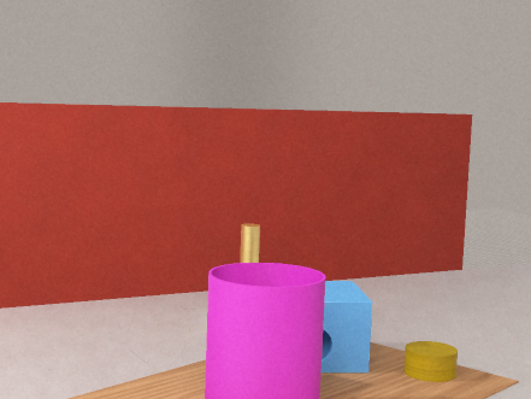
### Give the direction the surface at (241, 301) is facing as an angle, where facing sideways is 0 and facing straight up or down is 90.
0°

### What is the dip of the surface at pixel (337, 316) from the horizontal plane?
90°

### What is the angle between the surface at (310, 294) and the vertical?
0°

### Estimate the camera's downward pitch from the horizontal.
7°

